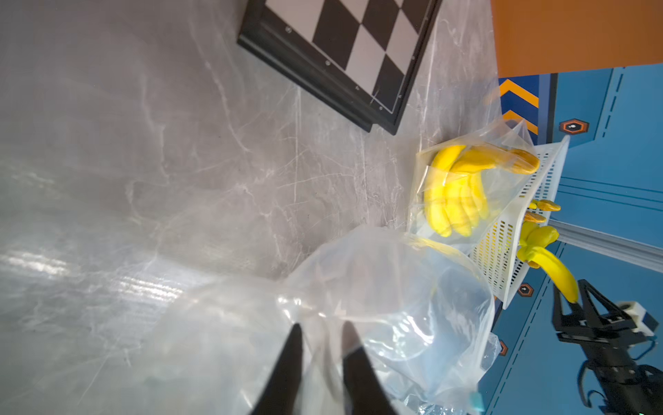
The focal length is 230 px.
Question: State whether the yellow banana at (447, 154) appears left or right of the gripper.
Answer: right

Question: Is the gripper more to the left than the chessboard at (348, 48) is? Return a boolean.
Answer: true

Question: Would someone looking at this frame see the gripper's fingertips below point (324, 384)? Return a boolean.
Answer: false

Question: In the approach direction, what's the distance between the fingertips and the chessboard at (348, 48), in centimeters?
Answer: 14.6 centimeters

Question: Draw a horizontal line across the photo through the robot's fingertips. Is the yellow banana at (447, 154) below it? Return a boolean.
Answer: false

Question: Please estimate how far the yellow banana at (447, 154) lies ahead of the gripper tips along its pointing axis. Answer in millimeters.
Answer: 285 millimeters

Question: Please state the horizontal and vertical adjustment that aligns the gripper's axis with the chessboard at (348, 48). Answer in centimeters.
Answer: 1.9 centimeters to the right, 10.7 centimeters up

